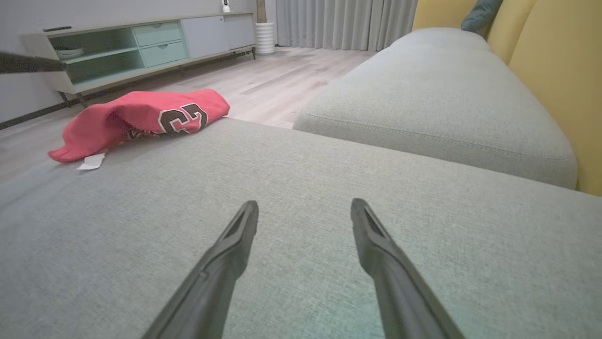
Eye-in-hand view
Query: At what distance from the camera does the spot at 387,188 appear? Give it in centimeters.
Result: 23.0
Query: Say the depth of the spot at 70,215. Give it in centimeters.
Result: 22.1
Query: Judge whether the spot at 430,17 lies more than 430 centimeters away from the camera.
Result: No.
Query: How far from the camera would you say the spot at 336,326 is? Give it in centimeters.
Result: 13.1
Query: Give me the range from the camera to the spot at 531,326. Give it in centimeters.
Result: 12.4
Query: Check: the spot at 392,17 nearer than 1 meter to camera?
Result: No.
